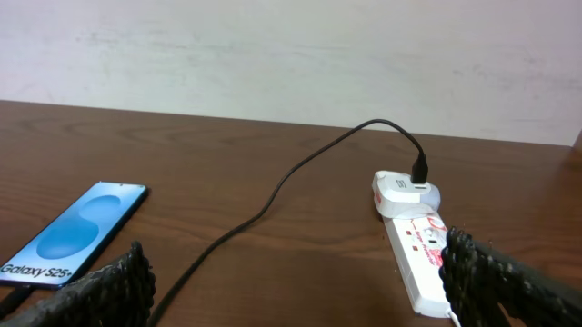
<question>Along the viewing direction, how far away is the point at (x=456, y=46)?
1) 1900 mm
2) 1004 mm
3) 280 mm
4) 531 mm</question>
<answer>4</answer>
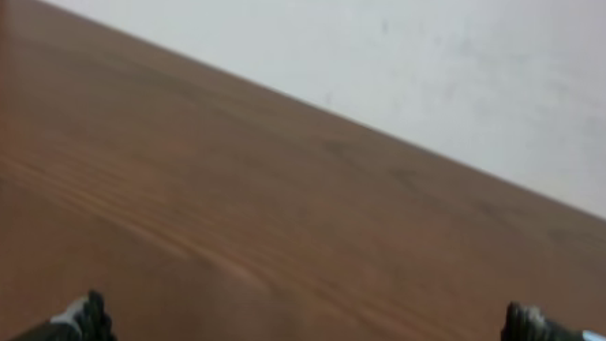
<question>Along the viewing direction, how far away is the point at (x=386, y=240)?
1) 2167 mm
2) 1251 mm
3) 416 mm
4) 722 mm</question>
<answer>3</answer>
